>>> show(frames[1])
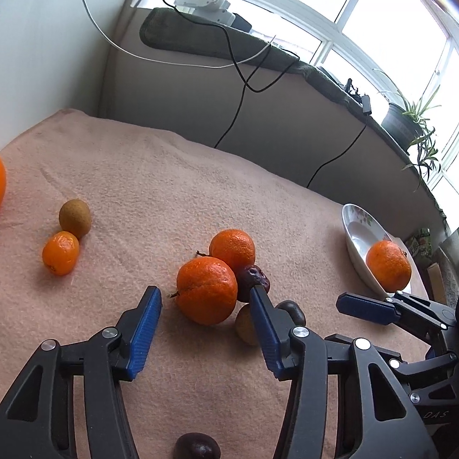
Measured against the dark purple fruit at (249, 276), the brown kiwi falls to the left in the image.
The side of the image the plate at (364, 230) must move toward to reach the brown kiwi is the left.
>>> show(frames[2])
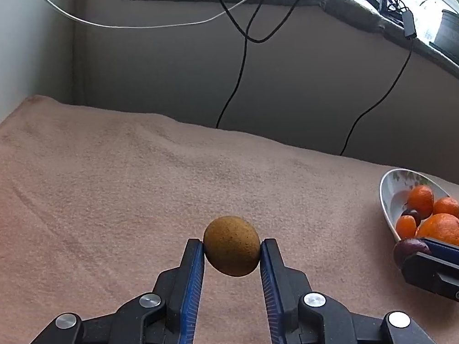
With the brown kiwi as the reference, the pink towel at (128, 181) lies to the left in the picture.
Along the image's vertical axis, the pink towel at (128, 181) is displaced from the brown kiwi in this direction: up.
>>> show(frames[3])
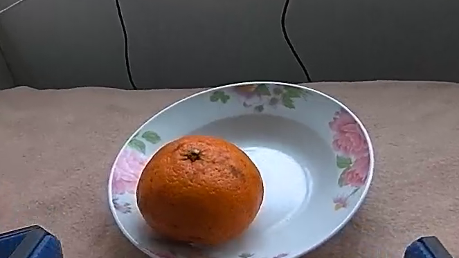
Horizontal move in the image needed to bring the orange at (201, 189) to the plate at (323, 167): right.
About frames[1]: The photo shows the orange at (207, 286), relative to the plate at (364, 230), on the left.
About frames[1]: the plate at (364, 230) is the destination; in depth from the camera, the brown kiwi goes farther
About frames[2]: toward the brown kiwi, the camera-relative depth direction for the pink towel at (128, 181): closer
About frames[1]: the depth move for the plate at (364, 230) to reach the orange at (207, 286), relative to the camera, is closer
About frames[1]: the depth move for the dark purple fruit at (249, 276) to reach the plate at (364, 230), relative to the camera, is farther
